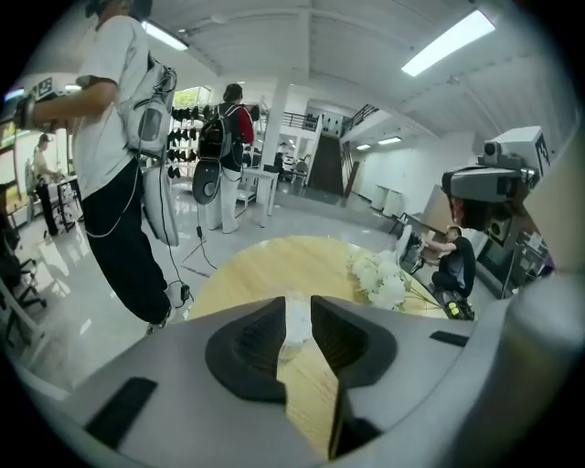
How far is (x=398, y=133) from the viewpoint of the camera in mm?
3111

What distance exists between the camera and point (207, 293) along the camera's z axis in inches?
8.47

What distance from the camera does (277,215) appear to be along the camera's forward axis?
100.31 inches

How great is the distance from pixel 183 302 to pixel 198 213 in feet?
5.162

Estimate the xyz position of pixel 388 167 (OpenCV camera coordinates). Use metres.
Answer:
(3.401, -2.304, 4.123)

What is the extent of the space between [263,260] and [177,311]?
0.975 metres

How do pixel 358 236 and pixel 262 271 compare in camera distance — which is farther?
pixel 358 236

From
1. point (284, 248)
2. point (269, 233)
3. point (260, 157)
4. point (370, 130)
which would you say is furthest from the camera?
point (370, 130)

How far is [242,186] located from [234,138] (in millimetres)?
1989

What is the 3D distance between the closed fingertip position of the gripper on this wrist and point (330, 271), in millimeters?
266

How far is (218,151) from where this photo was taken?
1.134 metres

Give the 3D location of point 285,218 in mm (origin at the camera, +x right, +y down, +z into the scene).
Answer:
(-142, -253, 2516)

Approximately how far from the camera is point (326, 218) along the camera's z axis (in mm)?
3000

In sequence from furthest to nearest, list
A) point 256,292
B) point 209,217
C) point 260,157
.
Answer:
point 260,157 > point 209,217 > point 256,292

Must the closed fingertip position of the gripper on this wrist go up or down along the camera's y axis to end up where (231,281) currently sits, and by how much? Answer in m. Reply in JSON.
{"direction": "down", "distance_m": 0.048}

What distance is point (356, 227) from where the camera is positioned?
300.9 cm

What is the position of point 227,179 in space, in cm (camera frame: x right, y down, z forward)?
(-72.7, -57.3, 137.6)

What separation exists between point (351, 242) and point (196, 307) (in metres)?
2.368

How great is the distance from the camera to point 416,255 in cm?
136.9

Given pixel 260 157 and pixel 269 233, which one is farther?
pixel 260 157

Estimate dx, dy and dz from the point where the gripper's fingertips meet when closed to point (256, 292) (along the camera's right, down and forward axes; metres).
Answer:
(-0.080, 0.065, 0.142)

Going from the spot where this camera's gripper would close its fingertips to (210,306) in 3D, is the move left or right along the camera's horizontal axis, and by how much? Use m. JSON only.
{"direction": "left", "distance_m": 0.149}

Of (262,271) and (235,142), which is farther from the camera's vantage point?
(235,142)

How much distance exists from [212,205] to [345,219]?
278.4 centimetres

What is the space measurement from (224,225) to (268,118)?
221.9 centimetres

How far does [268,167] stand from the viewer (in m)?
1.991

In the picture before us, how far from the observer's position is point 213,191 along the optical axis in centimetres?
128.7
